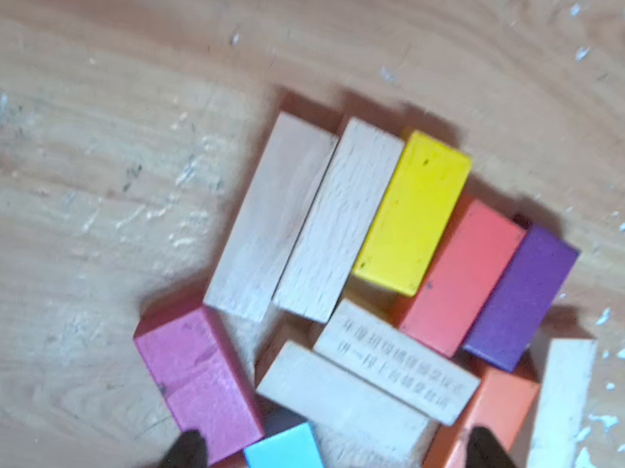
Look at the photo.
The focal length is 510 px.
Operator: If the picture were mirrored vertically, on which side of the plain block at x=298, y=147 would the orange block at x=434, y=317 show up, left or right?
Robot: right
Operator: If this photo were flipped top-to-bottom, on which side would the yellow block at x=434, y=169 appear, right or left?
Robot: right
Operator: If the robot visits the orange block at x=434, y=317 first and then the plain block at x=298, y=147, which way does it travel between them, left or right?
Robot: left
Operator: If an object sitting exactly at the photo's centre swapped places with the yellow block at x=434, y=169, which way would that object move, right or left?
Robot: right
